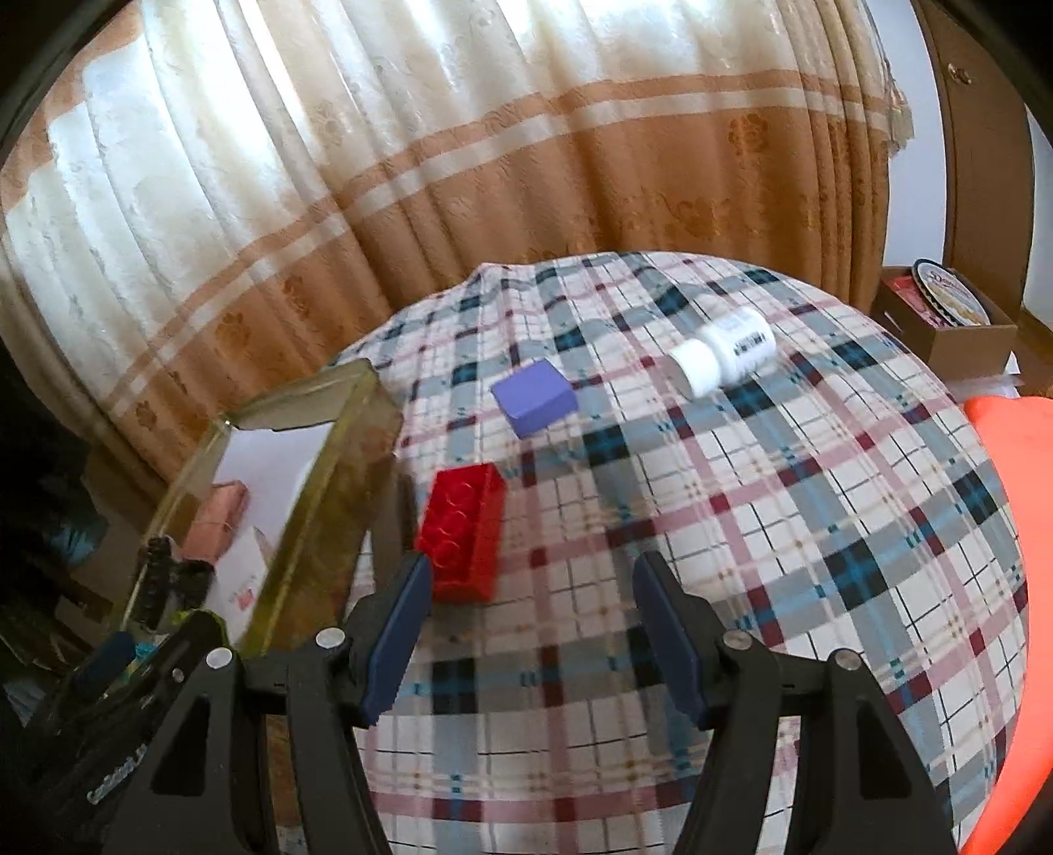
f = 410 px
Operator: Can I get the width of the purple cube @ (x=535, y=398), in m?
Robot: Around 0.039m across.
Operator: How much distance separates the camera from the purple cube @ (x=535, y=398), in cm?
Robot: The purple cube @ (x=535, y=398) sits about 21.7cm away.
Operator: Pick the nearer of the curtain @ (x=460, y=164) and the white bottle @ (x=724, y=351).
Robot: The closer one is the white bottle.
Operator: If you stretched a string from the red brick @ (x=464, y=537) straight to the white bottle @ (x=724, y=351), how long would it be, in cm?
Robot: Somewhere around 15.0cm.
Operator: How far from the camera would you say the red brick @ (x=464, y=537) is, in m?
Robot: Close to 0.166m.
